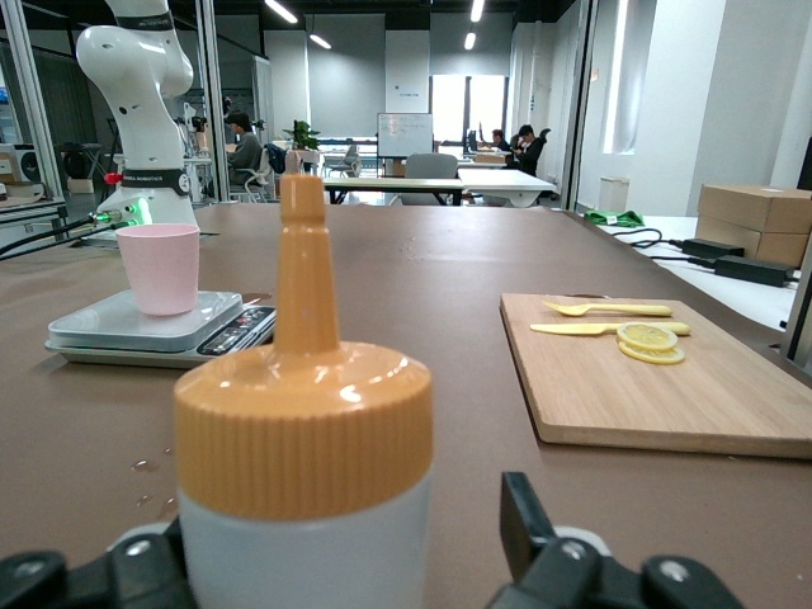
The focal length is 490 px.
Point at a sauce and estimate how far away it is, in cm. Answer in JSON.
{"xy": [302, 496], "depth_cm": 8.3}
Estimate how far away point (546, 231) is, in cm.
126.0
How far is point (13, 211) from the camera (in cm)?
156.7
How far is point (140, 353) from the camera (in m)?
0.45
